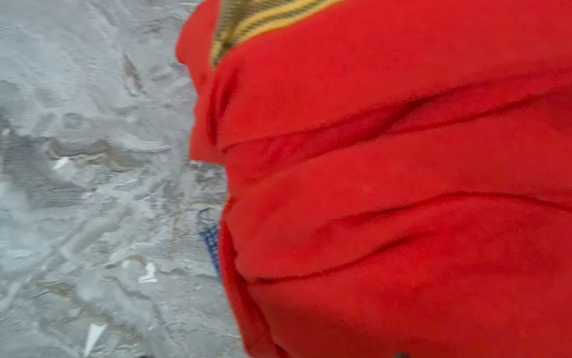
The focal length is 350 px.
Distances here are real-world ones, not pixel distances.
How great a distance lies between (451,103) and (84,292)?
247mm

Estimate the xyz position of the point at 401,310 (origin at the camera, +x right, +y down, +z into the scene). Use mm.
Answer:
(32, 34, 98)

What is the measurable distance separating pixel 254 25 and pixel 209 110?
36 millimetres

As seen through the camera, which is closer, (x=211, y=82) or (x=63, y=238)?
(x=211, y=82)

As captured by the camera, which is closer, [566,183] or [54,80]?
[566,183]

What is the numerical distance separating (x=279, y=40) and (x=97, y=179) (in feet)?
0.706

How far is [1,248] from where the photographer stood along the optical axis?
9.67 inches

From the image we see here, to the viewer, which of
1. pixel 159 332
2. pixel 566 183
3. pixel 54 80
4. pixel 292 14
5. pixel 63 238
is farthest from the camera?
pixel 54 80

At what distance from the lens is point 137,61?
12.38 inches

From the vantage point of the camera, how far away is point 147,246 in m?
0.247

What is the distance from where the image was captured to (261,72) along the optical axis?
4.73 inches

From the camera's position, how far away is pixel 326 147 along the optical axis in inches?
4.36

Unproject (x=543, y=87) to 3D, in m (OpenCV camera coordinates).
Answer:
(0.066, -0.022, 0.092)

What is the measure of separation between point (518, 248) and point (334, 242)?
0.048m

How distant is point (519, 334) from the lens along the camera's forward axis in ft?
0.307

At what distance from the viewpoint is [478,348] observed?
0.094 m

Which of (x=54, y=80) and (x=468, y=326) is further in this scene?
(x=54, y=80)

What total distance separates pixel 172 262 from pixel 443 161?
200 millimetres

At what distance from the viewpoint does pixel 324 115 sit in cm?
10.7

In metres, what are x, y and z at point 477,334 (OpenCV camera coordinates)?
(0.050, 0.038, 0.095)

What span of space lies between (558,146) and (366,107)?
0.162ft

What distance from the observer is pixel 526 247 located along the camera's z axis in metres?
0.096

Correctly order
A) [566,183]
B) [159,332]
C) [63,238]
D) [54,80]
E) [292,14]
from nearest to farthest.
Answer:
[566,183], [292,14], [159,332], [63,238], [54,80]
